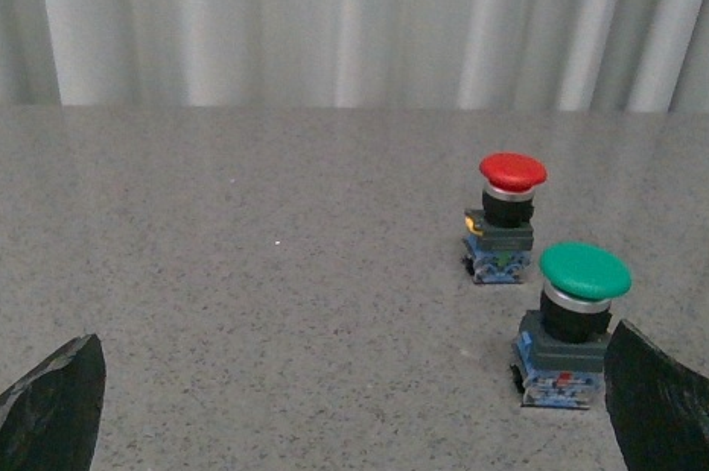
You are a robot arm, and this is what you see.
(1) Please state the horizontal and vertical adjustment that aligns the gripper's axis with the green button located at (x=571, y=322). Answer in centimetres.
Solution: 11.7 cm right, 10.3 cm down.
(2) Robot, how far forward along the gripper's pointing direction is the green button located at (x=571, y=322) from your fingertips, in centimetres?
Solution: 13.2 cm.
